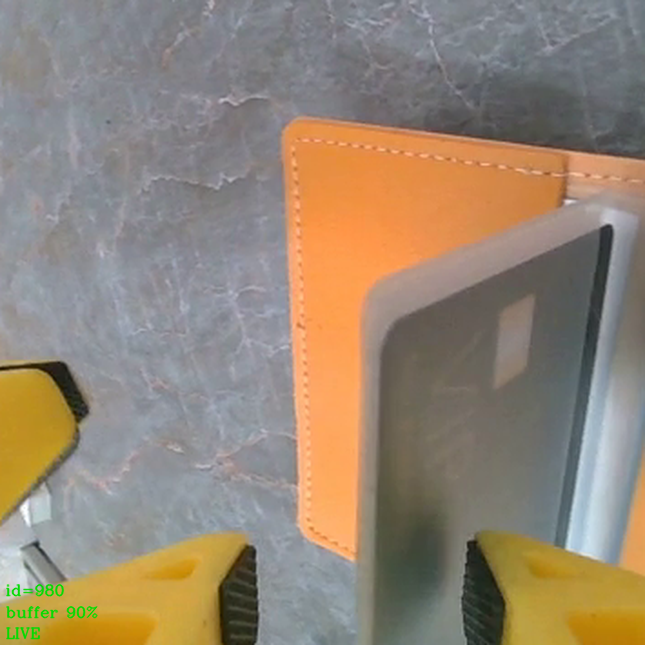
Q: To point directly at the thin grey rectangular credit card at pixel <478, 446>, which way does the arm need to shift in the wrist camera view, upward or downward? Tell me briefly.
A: In the picture, up.
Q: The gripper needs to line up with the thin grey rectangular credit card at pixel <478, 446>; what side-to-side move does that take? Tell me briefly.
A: About 0.6 inches right, I think.
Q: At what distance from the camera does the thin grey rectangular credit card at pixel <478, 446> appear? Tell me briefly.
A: I'd estimate 3.6 inches.
